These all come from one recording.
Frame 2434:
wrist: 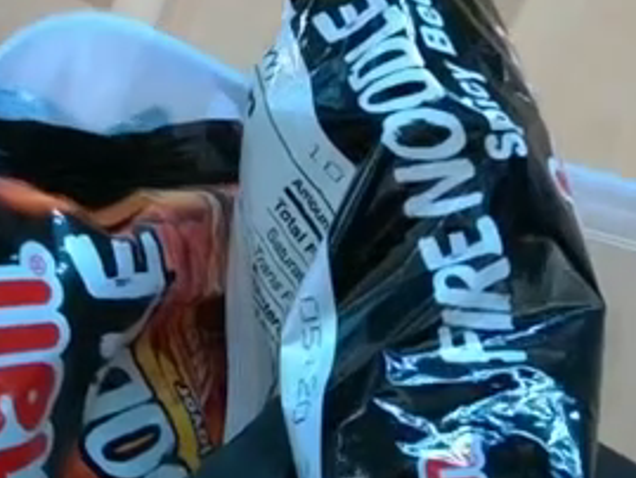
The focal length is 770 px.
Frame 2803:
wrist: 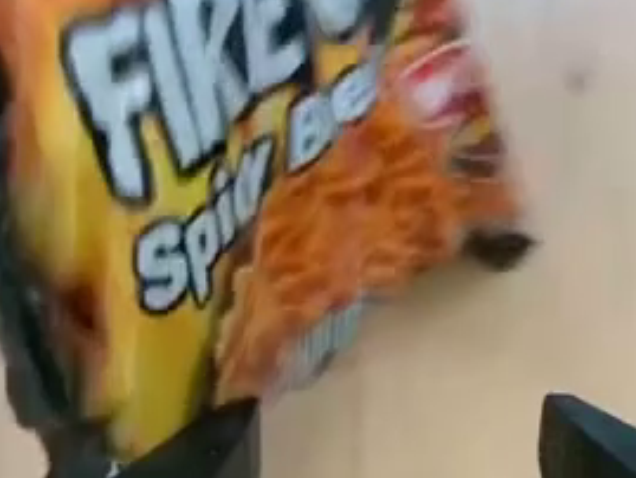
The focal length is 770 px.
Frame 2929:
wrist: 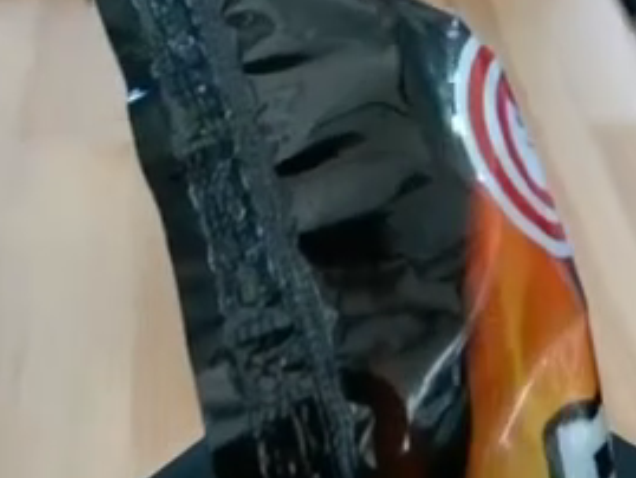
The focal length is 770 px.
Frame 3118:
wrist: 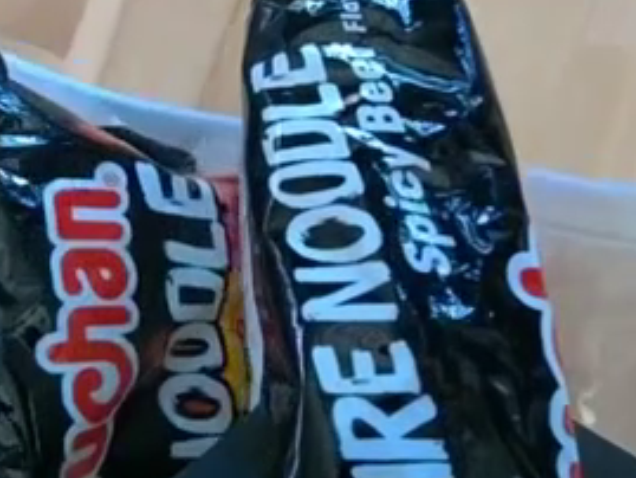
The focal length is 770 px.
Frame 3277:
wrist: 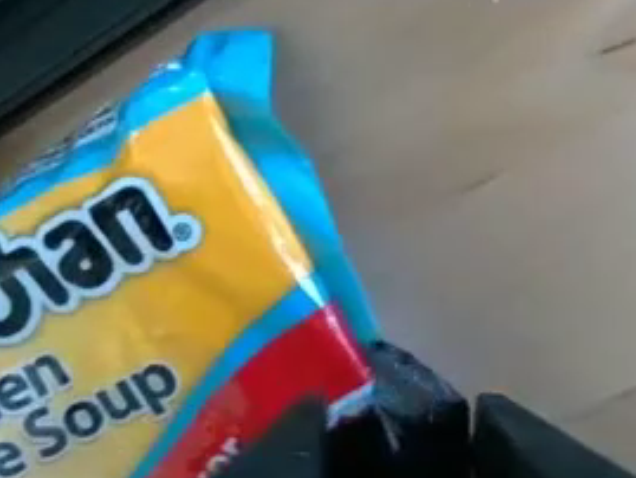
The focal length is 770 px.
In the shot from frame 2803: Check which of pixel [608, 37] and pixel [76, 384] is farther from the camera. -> pixel [608, 37]
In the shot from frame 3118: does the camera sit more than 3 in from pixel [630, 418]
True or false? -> true
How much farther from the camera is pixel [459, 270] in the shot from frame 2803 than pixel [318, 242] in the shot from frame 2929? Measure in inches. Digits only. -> 4.5
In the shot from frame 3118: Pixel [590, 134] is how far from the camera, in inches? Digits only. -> 7.9
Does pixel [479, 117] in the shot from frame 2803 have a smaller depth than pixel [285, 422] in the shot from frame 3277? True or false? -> false
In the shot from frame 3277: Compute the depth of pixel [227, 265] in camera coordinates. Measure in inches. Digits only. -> 4.3
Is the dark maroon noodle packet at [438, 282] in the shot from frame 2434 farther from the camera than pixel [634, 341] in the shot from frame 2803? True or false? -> false
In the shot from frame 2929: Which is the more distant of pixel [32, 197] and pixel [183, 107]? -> pixel [32, 197]
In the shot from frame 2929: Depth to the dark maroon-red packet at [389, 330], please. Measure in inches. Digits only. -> 2.7
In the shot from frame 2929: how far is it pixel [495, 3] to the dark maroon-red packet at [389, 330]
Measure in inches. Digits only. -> 13.9
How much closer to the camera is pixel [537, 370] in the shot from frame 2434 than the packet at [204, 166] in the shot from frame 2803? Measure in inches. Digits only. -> 0.9
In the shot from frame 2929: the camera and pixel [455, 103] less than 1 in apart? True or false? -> false
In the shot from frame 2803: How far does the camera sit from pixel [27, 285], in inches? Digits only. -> 3.4
